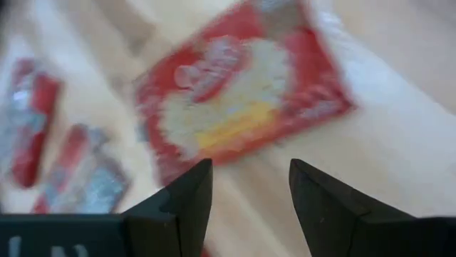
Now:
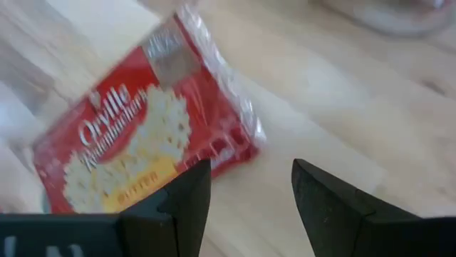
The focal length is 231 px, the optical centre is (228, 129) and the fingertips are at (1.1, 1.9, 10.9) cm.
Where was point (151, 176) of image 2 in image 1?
[245, 119]
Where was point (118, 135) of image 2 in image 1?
[216, 80]
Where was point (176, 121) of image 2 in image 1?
[275, 71]
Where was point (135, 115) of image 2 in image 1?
[235, 63]
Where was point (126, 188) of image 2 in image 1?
[220, 127]
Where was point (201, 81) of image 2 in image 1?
[304, 37]
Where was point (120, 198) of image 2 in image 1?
[213, 135]
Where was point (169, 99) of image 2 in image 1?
[271, 51]
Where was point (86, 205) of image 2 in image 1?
[179, 138]
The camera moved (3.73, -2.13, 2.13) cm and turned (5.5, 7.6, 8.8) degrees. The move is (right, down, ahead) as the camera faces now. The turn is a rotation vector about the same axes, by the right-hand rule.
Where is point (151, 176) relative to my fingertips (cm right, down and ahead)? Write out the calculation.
Same point in image 1: (245, 119)
Lens distortion: small
Without the rotation = (245, 119) rotated by (-5.5, -7.6, -8.8) degrees = (214, 141)
Parallax in x = 214 − 151 = 63 px
Pixels from centre = 214 − 228 = -14 px
Depth = (focal length × move right − pixels from centre × move ahead) / parallax = (231 × 3.73 − (-14) × 2.13) / 63 = (861.63 − (-29.82)) / 63 = 891.45 / 63 = 14.2 cm
Right of the camera = (x − centre x) × depth / focal length = (151 − 228) × 14.2 / 231 = -4.7 cm
Down from the camera = (y − centre y) × depth / focal length = (176 − 129) × 14.2 / 231 = 2.9 cm
From the fingertips = (right, down, depth) − fingertips = (-4.7, 2.9, 14.2) − (1.1, 1.9, 10.9) = (-5.8, 1.0, 3.3) cm
Between the fingers? no
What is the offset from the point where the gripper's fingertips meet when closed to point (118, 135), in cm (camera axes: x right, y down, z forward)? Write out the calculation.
Same point in image 1: (216, 80)
Lens distortion: small
Without the rotation = (216, 80) rotated by (-5.5, -7.6, -8.8) degrees = (180, 107)
Parallax in x = 180 − 118 = 62 px
Pixels from centre = 180 − 228 = -48 px
Depth = (focal length × move right − pixels from centre × move ahead) / parallax = (231 × 3.73 − (-48) × 2.13) / 62 = (861.63 − (-102.24)) / 62 = 963.87 / 62 = 15.5 cm
Right of the camera = (x − centre x) × depth / focal length = (118 − 228) × 15.5 / 231 = -7.4 cm
Down from the camera = (y − centre y) × depth / focal length = (135 − 129) × 15.5 / 231 = 0.4 cm
From the fingertips = (right, down, depth) − fingertips = (-7.4, 0.4, 15.5) − (1.1, 1.9, 10.9) = (-8.5, -1.5, 4.6) cm
Between the fingers? no
